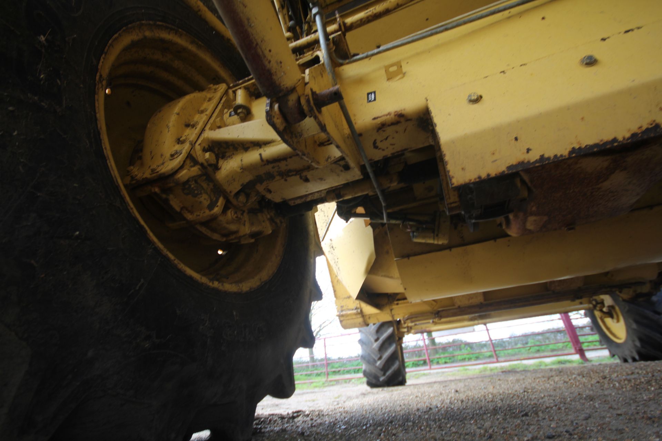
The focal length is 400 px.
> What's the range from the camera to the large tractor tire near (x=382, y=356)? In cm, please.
Approximately 462.9 cm.
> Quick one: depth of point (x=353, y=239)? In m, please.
It's roughly 3.148 m from the lens.
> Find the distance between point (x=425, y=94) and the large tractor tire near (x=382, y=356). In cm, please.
351.0 cm or so.
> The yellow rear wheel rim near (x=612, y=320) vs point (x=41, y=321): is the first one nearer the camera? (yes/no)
no
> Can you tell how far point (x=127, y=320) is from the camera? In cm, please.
Close to 157.2 cm.
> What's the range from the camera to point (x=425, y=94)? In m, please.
Looks like 1.855 m.
